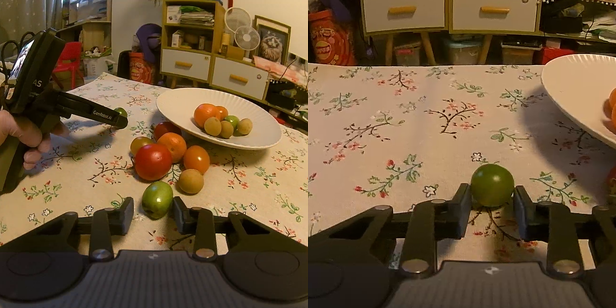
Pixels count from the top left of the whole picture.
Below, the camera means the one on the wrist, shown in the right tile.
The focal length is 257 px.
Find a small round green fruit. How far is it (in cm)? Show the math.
Position in the image: (492, 185)
Edges: (490, 209), (494, 164)
Apparent size = √((494 − 490)² + (209 − 164)²) = 45 px
Physical size ≈ 2.7 cm
Depth = focal length × physical size / apparent size = 257 × 2.7 / 45 = 15.4 cm
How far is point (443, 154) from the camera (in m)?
0.195
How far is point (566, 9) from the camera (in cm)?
98.3
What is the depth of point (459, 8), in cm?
97.1
